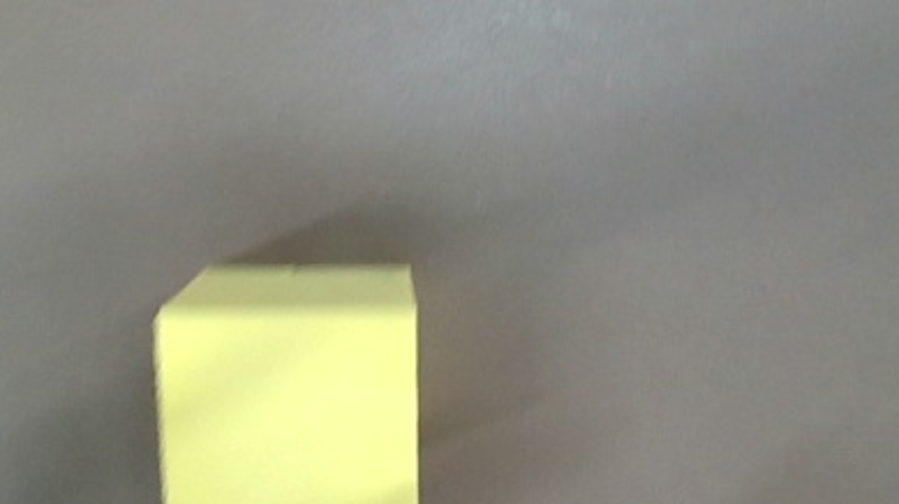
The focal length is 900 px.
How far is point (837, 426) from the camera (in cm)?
28.5
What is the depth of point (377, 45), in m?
0.265
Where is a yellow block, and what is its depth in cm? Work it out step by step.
Position in the image: (285, 364)
Endpoints: (161, 413), (418, 407)
Apparent size = √((418 − 161)² + (413 − 407)²) = 257 px
True size ≈ 6.4 cm
Depth = focal length × true size ÷ apparent size = 900 × 6.4 ÷ 257 = 22.4 cm
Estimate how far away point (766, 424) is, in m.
0.284
